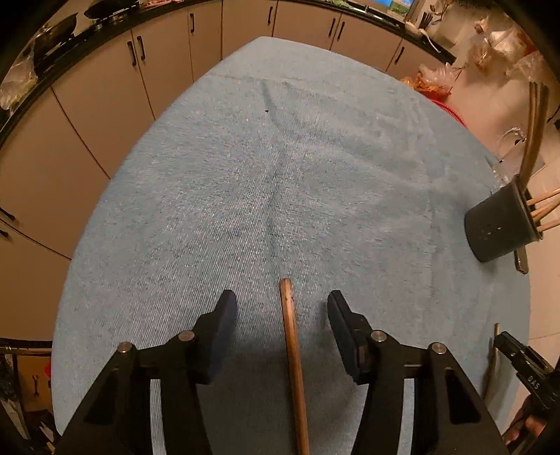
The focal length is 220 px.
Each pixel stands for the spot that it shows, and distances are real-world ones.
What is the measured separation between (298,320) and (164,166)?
6.39 inches

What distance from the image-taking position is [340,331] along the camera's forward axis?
0.097m

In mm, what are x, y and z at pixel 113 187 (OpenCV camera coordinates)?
(-146, -46, 143)

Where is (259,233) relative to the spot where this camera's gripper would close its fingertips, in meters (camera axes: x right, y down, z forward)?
(-0.014, -0.039, 0.020)

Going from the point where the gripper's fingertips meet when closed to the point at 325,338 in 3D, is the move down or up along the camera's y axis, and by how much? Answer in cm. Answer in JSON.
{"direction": "down", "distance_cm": 3.2}

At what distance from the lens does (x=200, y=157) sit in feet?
0.542

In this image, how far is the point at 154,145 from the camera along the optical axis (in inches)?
6.43

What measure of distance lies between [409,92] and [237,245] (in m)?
0.456

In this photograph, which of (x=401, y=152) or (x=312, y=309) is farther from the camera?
(x=401, y=152)

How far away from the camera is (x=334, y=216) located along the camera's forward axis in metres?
0.166

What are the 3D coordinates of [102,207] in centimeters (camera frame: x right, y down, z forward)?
(-15.2, -2.8, 13.6)

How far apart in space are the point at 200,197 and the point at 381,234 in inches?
5.88

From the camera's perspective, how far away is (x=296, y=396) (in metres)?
0.113

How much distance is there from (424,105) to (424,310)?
39.7 centimetres

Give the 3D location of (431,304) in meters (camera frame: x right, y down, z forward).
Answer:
(0.138, 0.059, 0.154)

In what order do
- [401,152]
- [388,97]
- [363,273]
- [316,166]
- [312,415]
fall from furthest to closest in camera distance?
1. [388,97]
2. [401,152]
3. [316,166]
4. [363,273]
5. [312,415]

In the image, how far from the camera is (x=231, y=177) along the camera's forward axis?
0.163m

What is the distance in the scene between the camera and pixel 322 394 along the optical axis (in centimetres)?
11.9

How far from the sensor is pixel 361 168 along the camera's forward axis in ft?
0.623

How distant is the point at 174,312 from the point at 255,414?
0.088m

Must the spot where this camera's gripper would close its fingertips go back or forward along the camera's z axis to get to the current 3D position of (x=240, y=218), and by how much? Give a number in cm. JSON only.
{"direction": "forward", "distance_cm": 2.2}

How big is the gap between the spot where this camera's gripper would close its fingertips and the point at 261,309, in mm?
16

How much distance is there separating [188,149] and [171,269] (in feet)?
0.349

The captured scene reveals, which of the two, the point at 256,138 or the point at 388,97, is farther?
the point at 388,97

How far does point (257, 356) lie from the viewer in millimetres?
123

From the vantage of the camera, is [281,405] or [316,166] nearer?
[281,405]

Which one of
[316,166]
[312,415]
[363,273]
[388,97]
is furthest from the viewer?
[388,97]
